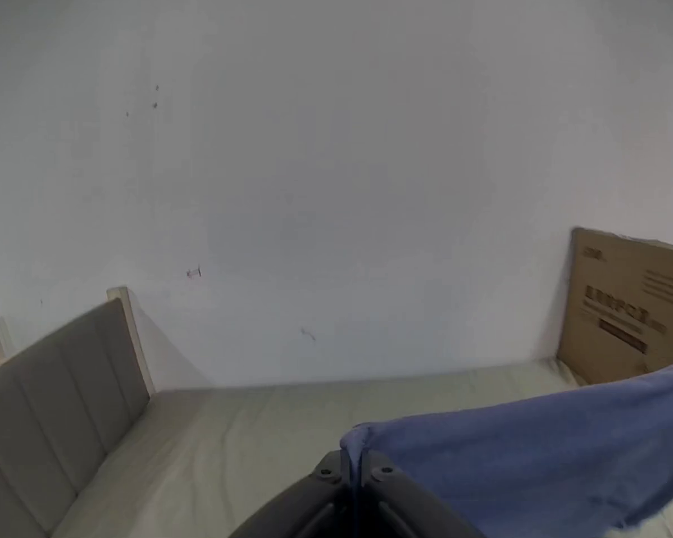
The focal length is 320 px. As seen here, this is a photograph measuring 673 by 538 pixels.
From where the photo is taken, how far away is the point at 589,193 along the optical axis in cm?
90.5

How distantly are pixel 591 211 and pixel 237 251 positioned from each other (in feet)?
3.99

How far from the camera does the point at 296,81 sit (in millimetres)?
830

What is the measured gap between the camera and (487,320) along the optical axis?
97.8 cm

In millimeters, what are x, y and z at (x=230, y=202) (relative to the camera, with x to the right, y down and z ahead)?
(-302, -197, 886)

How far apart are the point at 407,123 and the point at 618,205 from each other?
886 mm

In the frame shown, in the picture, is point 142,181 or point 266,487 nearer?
point 266,487

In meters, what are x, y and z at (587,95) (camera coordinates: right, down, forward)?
(0.884, -0.684, 0.826)

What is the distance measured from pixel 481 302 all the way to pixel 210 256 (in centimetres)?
85.8

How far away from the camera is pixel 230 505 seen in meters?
0.49

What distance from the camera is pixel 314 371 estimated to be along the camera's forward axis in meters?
0.98

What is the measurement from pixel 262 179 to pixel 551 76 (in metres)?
1.03

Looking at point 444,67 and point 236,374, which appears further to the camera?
point 236,374

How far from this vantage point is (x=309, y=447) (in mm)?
665

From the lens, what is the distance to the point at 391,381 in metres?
0.96

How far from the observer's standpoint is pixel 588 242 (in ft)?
2.81

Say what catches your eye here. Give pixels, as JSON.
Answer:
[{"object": "shirt", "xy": [572, 451]}, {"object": "cardboard box", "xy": [642, 310]}]

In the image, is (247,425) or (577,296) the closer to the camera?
(247,425)
